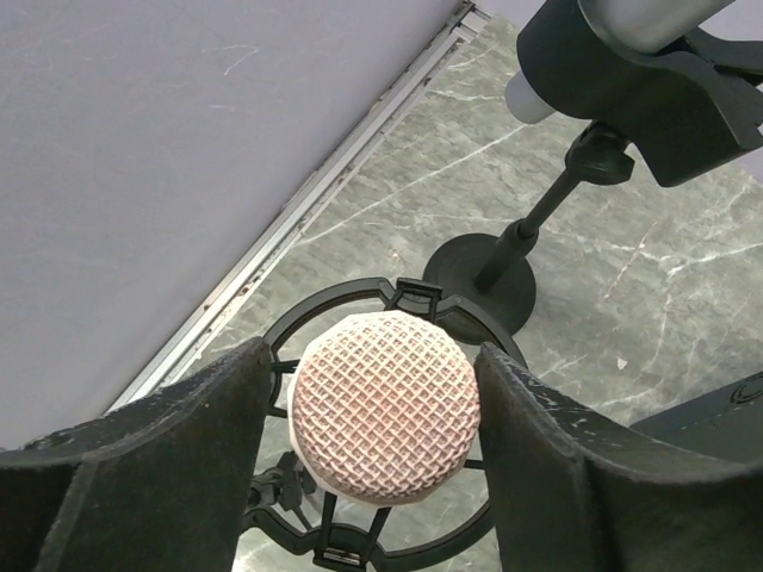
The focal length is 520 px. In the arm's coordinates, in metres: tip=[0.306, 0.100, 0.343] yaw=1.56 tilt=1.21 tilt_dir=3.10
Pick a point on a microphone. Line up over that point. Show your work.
Microphone: at (383, 405)
Spot straight below the gripper: (371, 349)
Offset right in the image ≈ 0.001 m
Offset up in the image ≈ -0.019 m
Image right, in the arm's axes = (cos(yaw), sin(yaw)) = (cos(1.56), sin(1.56)) = (0.011, 1.000)
Image up, in the arm's axes = (-sin(yaw), cos(yaw)) = (-1.000, 0.011)
Move = offset right * image right + offset up * image up = 0.001 * (0.011, 1.000) + (-0.019) * (-1.000, 0.011) = (0.019, 0.001) m
New position = tip + move = (0.306, 0.100) + (0.019, 0.001) = (0.325, 0.101) m
Length of the move = sqrt(0.019^2 + 0.001^2) = 0.019 m
Already lined up (within 0.02 m)? 0.019 < 0.02, so yes
